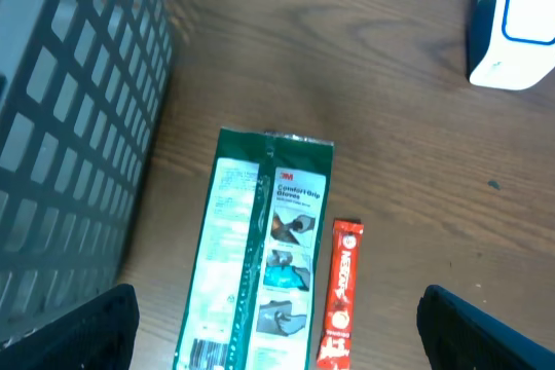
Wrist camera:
> Measuring the small orange-edged packet at column 347, row 260's sideways offset from the gripper along the camera's right-to-left axis, is it positive or negative?
negative
> From the camera's perspective, is 'to the left of the small orange-edged packet at column 347, row 260' a wrong description of where the long green glove package is?
no
> With y pointing up, when moving the mouse from the long green glove package to the small orange-edged packet at column 347, row 260, is the vertical offset positive or negative?
positive
